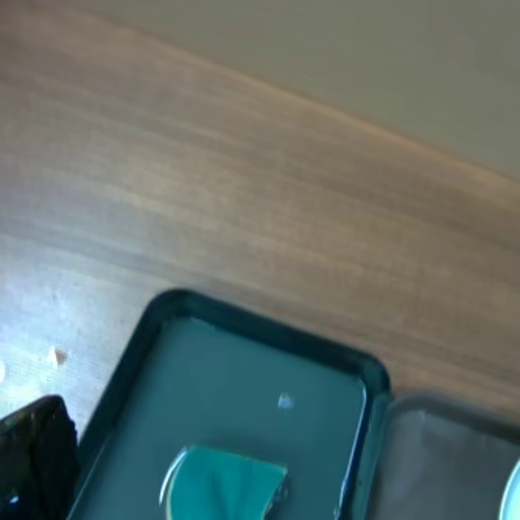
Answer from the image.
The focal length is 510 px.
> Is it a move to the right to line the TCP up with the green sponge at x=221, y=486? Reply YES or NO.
NO.
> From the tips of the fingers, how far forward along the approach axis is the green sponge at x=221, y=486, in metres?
0.152 metres.
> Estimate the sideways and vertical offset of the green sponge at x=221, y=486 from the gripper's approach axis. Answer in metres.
Left: 0.068 metres, then down: 0.212 metres.
